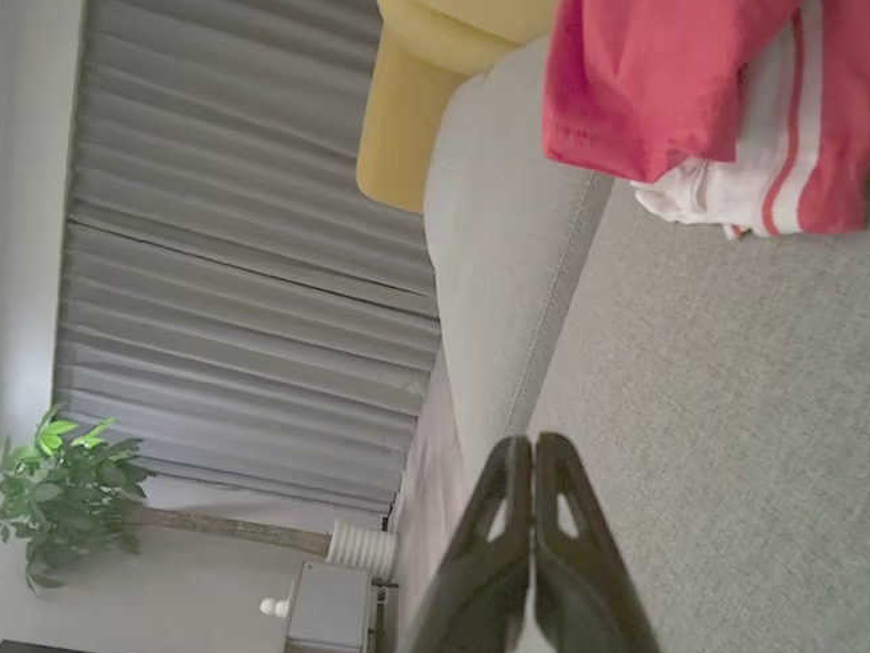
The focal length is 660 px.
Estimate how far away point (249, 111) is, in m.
3.28
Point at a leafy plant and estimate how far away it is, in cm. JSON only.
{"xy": [67, 481], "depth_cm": 298.1}
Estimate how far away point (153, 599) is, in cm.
310.6
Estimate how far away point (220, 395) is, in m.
3.82
